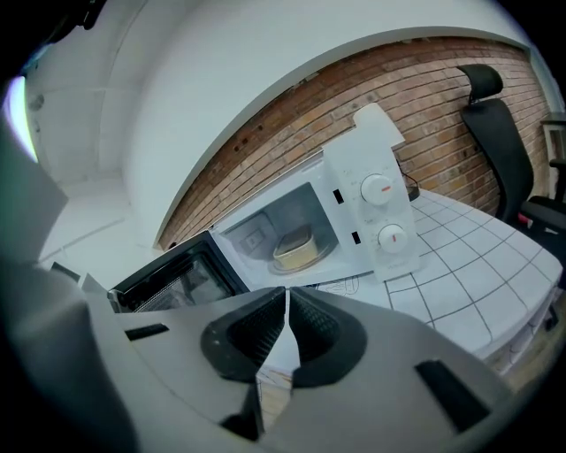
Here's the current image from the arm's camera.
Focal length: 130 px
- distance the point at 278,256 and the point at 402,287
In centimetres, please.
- 27.4 cm
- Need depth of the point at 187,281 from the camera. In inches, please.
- 10.4 in
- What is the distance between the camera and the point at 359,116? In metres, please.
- 0.376 m
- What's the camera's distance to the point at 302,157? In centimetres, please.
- 61.5 cm
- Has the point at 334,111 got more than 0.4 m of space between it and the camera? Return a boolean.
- True
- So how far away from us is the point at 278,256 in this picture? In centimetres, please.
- 33.4 cm
